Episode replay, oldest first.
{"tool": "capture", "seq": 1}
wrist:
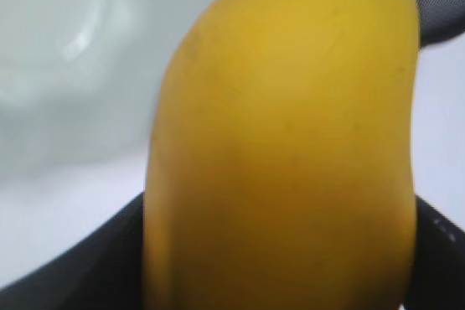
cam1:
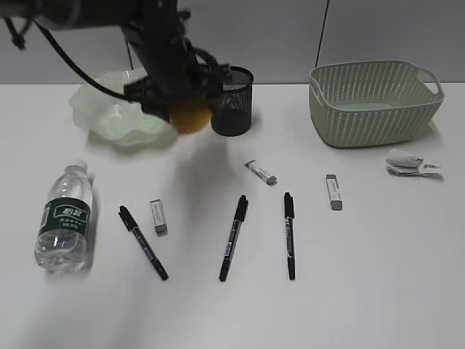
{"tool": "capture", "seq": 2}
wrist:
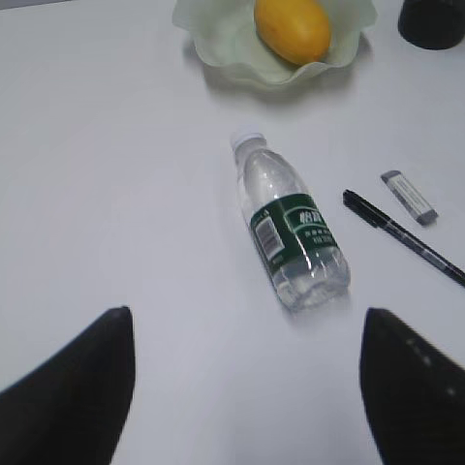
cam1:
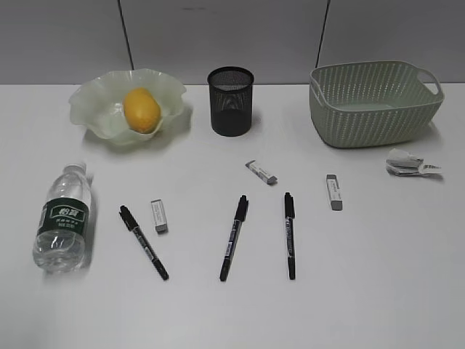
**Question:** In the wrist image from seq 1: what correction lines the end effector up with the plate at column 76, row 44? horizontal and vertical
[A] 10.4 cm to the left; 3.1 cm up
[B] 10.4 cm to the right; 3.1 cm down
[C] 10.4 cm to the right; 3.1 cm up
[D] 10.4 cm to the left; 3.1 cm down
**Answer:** A

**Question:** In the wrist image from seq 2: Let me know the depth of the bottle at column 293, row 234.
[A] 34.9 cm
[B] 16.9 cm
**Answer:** A

